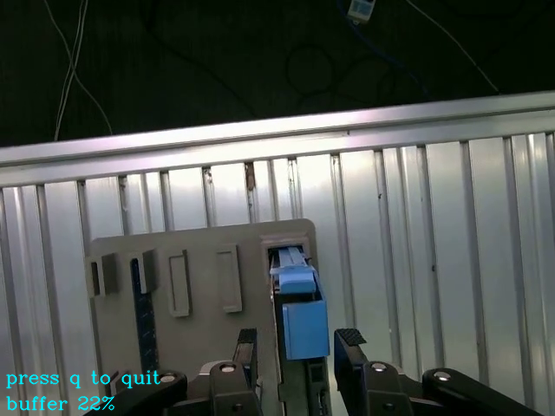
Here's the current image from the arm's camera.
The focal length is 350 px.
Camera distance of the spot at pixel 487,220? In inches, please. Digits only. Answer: 12.5
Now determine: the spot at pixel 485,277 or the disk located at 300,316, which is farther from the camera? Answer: spot at pixel 485,277
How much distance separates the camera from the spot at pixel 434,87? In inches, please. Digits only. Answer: 45.1
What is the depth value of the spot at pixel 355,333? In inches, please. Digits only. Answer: 5.9
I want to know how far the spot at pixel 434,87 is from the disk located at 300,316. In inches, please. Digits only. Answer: 47.6
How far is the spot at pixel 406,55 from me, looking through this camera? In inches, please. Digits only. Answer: 44.9
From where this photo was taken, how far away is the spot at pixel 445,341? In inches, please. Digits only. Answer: 12.5
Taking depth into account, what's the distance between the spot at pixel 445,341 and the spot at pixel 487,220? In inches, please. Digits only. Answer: 4.7
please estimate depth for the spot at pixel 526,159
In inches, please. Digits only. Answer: 12.4
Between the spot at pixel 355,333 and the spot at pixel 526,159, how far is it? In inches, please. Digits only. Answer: 10.9
